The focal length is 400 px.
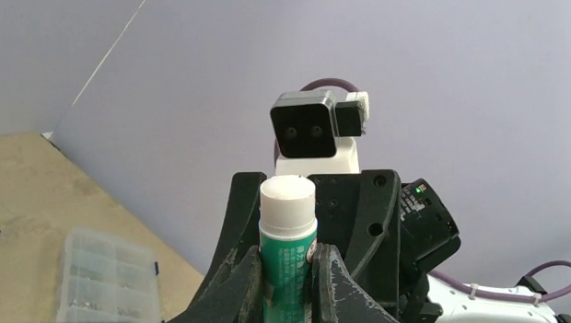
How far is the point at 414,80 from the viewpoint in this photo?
702mm

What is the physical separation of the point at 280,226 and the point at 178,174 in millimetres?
736

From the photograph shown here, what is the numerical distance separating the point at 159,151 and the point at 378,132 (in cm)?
43.9

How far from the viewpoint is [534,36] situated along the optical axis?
0.646 meters

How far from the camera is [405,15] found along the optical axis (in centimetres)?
68.7

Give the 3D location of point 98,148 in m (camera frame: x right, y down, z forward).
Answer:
(-0.386, -0.025, 0.853)

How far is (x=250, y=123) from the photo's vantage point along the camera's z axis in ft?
2.553

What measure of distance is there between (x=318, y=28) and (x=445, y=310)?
21.09 inches

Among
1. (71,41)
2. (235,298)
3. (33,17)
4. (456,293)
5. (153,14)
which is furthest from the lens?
(153,14)

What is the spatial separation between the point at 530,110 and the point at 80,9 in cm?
77.5

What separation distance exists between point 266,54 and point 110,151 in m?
0.384

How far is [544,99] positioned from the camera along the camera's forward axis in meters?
0.660

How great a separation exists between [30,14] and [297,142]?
0.536 metres

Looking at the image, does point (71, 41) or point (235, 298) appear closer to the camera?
point (235, 298)

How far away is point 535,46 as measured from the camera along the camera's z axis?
2.129 feet

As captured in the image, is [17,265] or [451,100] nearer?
[17,265]

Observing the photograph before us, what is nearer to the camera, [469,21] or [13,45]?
[13,45]

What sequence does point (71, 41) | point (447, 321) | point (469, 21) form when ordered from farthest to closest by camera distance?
point (71, 41), point (469, 21), point (447, 321)

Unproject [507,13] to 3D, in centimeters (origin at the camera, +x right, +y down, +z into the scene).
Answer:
(37.5, -25.0, 65.0)

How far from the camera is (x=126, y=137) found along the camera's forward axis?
83.6cm

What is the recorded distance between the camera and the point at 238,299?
0.297ft

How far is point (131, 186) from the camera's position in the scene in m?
0.850

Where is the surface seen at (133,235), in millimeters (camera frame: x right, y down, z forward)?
(-285, 139, 760)
